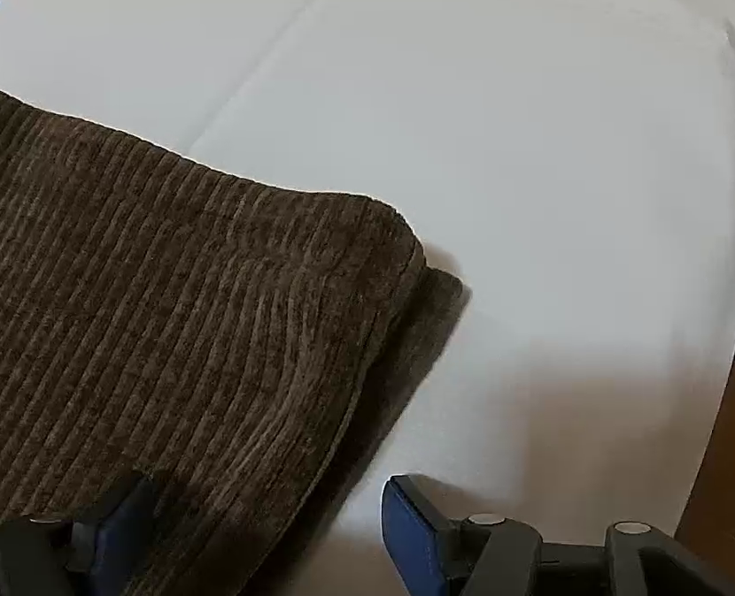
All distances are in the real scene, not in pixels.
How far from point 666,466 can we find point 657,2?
179mm

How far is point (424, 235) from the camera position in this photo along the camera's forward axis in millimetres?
199

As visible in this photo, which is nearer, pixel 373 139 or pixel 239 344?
pixel 239 344

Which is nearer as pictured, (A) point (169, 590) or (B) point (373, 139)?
(A) point (169, 590)

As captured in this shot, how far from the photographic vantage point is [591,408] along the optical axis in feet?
0.561

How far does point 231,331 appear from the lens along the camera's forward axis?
18.2 centimetres

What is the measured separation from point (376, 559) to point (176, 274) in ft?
0.332

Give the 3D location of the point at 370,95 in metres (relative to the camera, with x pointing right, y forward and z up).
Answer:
(0.002, 0.225, 0.071)

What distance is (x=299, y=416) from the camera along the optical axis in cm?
16.5

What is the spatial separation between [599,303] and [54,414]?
0.160 metres

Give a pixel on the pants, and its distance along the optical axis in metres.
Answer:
(27, 342), 0.186 metres

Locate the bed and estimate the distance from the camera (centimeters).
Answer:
(497,93), 21.8 centimeters

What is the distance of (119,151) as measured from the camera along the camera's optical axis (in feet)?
0.704

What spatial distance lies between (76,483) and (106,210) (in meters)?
0.090

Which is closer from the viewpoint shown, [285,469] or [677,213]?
[285,469]

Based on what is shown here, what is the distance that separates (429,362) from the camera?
18.0cm

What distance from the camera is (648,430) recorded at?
0.549 feet

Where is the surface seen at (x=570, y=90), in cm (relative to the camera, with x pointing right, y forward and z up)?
(7.2, 21.5, 7.2)

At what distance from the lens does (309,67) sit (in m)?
0.236
